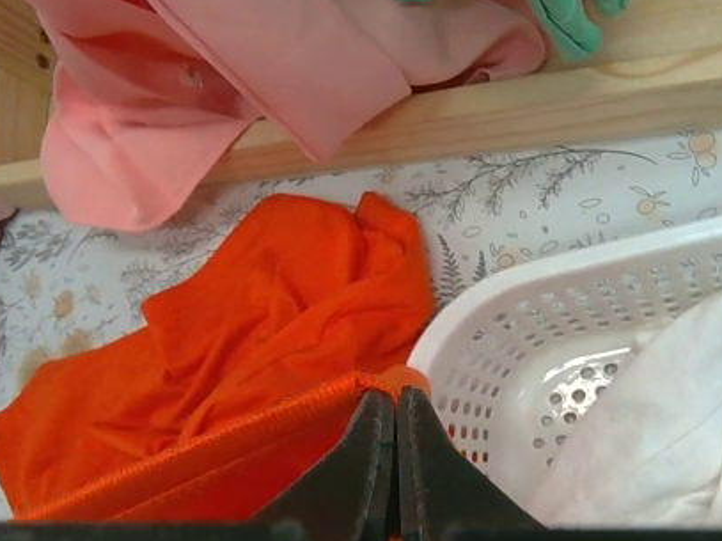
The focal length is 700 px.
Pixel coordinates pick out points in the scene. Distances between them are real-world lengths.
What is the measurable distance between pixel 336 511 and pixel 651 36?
363 mm

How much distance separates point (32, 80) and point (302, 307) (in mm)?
310

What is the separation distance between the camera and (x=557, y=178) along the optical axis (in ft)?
1.25

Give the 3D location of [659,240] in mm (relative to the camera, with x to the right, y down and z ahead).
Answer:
(117, -12, 267)

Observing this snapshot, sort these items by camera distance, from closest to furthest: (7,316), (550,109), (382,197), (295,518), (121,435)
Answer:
(295,518), (550,109), (382,197), (121,435), (7,316)

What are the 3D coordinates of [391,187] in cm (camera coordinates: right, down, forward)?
(1.9, -5.0, 42.6)

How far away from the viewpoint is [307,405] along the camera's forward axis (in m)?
0.16

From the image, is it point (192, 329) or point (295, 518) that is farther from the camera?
point (192, 329)

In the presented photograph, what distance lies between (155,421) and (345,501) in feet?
1.28

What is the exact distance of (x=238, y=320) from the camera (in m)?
0.43

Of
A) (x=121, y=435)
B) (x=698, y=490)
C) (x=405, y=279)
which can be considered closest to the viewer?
(x=698, y=490)

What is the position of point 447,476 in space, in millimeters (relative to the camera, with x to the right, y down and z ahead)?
(12, 28, 93)

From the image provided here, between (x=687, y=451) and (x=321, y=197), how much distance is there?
0.26m

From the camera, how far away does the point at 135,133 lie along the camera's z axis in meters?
0.44

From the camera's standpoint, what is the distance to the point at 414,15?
0.32 metres

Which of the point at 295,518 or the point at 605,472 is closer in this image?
the point at 295,518

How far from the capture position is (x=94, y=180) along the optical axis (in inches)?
17.93

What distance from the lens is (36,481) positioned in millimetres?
486

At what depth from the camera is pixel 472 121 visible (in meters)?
0.36

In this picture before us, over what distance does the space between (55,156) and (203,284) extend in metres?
0.13

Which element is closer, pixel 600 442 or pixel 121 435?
pixel 600 442

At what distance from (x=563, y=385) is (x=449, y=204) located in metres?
0.12

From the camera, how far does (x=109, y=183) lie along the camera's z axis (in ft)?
1.46
